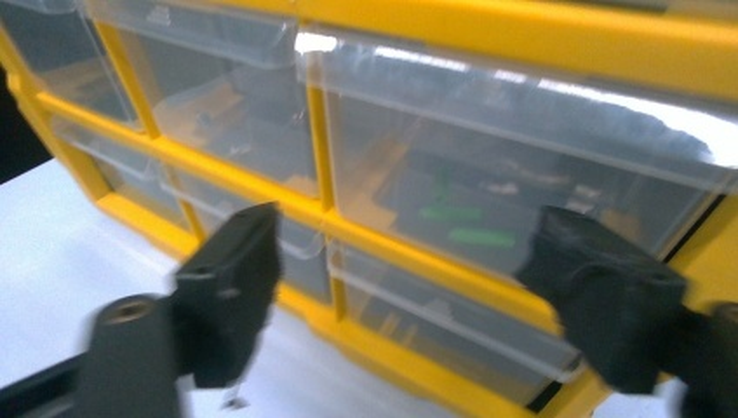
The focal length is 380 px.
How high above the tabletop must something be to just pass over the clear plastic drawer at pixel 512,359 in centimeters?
10.3 centimetres
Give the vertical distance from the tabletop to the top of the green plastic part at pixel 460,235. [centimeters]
14.2 centimetres
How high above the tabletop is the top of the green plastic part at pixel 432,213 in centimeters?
14.8 centimetres
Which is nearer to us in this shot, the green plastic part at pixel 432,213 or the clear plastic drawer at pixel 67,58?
the green plastic part
